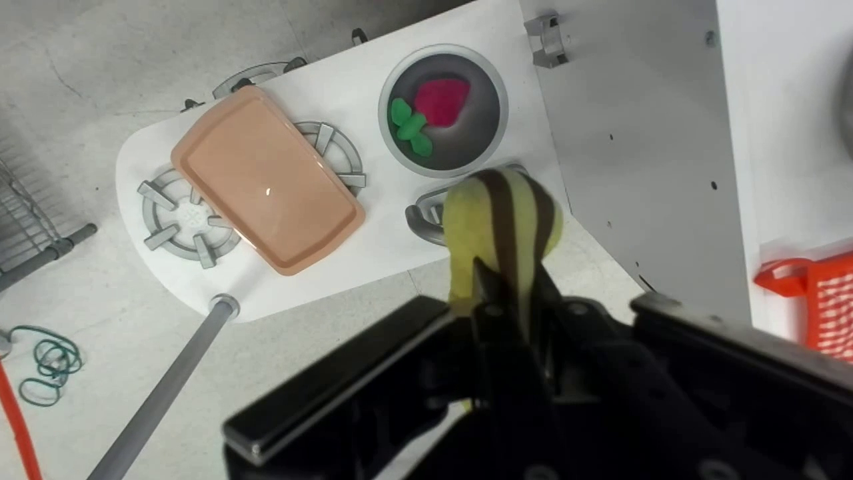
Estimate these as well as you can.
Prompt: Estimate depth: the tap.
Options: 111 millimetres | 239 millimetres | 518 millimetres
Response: 518 millimetres

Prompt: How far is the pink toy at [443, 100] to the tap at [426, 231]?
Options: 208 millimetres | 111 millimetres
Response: 208 millimetres

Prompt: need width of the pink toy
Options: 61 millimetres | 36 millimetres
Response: 61 millimetres

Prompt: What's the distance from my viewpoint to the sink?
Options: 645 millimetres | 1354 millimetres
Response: 645 millimetres

